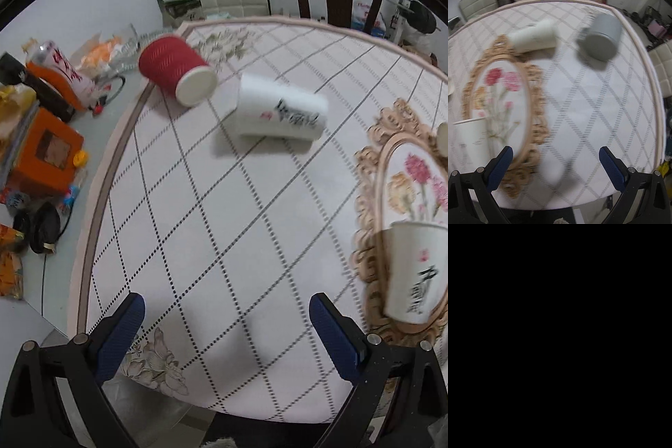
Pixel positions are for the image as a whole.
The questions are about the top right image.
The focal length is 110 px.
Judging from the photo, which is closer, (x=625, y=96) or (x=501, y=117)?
(x=501, y=117)

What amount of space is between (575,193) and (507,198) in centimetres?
15.9

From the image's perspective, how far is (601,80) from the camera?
8.17 inches

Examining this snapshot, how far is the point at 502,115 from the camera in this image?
7.23 inches

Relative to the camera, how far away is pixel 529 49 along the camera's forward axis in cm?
18.7

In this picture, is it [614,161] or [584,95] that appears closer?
[614,161]

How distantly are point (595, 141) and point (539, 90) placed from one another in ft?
0.480

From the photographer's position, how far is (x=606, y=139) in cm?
19.6

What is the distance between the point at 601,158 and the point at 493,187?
0.369 ft

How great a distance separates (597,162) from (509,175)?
0.184m

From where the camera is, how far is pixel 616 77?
212 millimetres

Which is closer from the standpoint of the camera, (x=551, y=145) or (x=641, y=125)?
(x=551, y=145)

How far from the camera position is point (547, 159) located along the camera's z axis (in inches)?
7.19

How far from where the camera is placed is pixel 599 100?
0.202 m

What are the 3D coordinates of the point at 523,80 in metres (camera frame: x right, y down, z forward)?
(-0.072, -0.063, 0.194)

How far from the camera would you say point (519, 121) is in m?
0.185

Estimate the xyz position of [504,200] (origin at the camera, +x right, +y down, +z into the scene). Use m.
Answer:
(-0.131, 0.211, 0.161)
